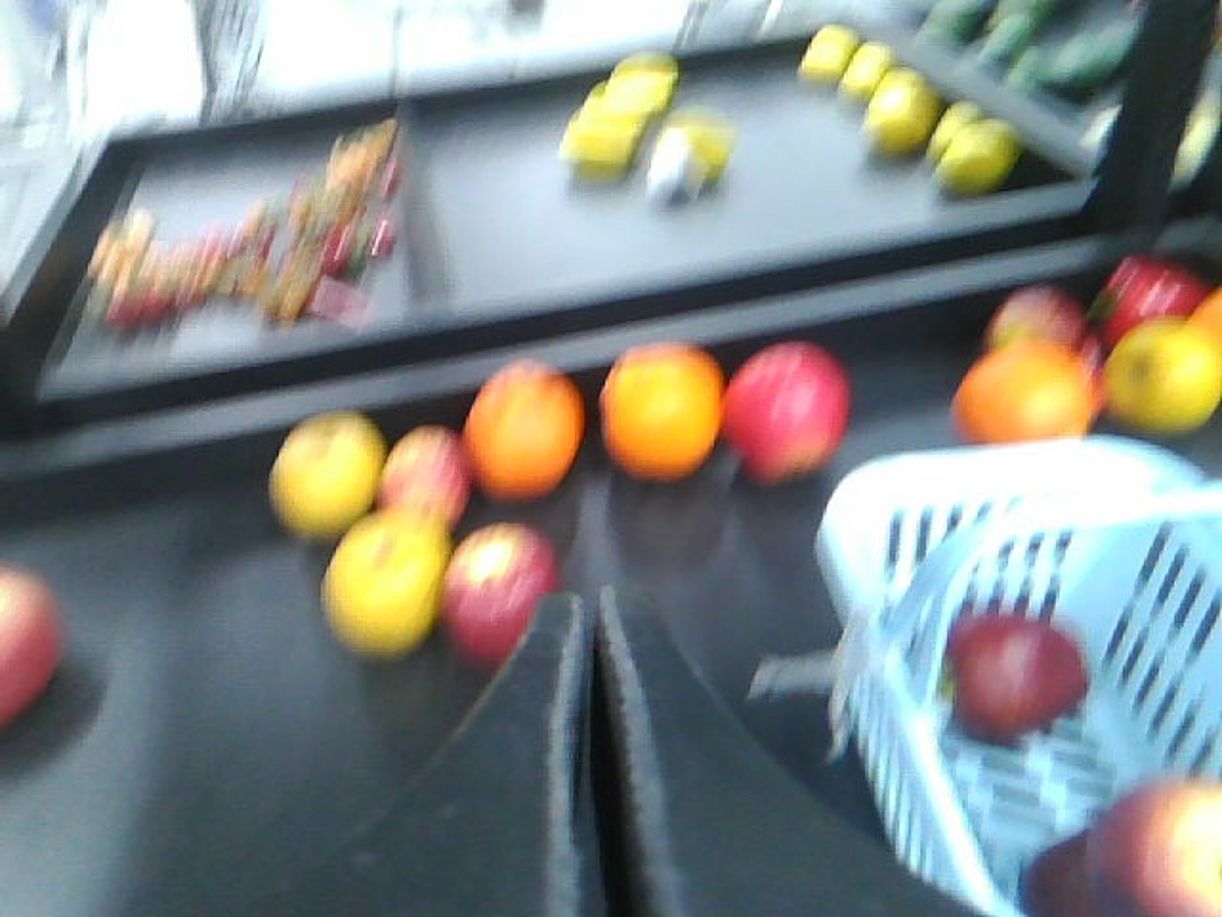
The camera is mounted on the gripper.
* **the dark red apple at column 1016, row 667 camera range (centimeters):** 50.7
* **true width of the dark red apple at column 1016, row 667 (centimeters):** 7.1
